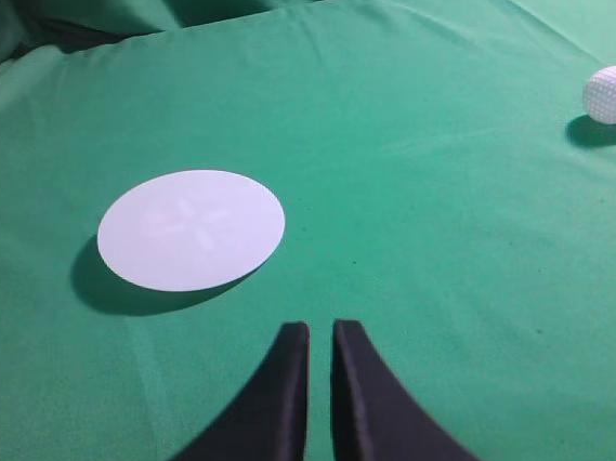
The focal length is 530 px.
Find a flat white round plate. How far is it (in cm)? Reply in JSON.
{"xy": [191, 227], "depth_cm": 34.2}
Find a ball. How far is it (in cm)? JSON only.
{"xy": [615, 93], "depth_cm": 36.1}
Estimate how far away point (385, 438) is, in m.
0.074
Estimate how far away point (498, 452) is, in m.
0.220
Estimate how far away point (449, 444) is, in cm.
7.4
